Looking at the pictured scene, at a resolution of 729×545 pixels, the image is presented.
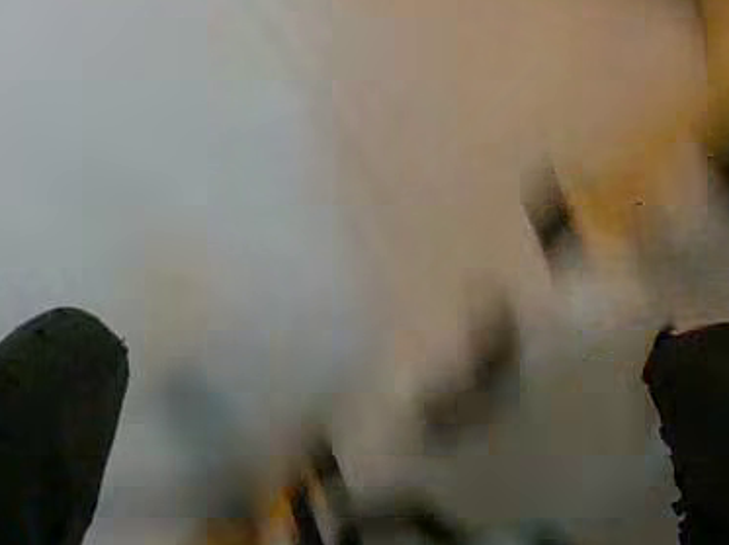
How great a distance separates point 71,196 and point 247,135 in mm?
31

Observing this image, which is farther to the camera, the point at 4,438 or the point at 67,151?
the point at 67,151

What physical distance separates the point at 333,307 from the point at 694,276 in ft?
0.20

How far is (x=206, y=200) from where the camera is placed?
5.31 inches

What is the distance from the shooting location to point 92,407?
88 millimetres

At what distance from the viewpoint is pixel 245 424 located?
14.5 centimetres

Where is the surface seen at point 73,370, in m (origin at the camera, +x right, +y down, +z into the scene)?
(-0.033, 0.011, 0.088)

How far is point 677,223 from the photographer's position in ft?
0.43

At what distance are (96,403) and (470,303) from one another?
0.07 meters

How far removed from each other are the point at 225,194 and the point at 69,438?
63 mm

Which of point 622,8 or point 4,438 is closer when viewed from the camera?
point 4,438

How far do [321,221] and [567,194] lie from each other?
0.04m

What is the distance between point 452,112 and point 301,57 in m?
0.03

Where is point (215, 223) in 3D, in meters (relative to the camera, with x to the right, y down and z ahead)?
(-0.025, -0.008, 0.135)

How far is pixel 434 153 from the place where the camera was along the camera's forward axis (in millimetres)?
138

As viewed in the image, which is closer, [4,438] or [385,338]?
[4,438]

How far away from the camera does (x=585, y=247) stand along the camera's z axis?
137 millimetres

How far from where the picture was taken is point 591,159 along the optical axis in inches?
5.39

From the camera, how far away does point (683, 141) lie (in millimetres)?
132

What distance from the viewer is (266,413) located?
0.473 feet

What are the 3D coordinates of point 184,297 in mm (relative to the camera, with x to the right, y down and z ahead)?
(-31, 5, 137)
